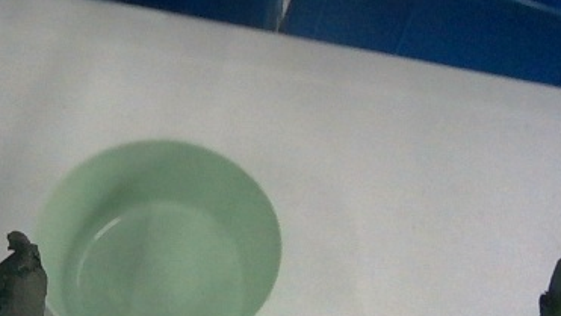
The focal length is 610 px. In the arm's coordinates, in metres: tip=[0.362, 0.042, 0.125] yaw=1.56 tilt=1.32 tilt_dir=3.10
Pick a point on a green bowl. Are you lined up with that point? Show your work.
Green bowl: at (161, 248)
Going straight down, the gripper lands: below the picture
Error right in the picture ~ -0.037 m
Error up in the picture ~ 0.143 m
Picture right, in the arm's axes = (cos(yaw), sin(yaw)) = (cos(1.56), sin(1.56)) = (0.011, 1.000)
Picture up, in the arm's axes = (-sin(yaw), cos(yaw)) = (-1.000, 0.011)
Move = error right * picture right + error up * picture up = -0.037 * (0.011, 1.000) + 0.143 * (-1.000, 0.011) = (-0.143, -0.035) m
Goal = tip + move = (0.362, 0.042) + (-0.143, -0.035) = (0.219, 0.007) m
Distance to move = sqrt((-0.143)**2 + (-0.035)**2) = 0.147 m
Lined up (within 0.02 m)? 0.147 >= 0.02, so no
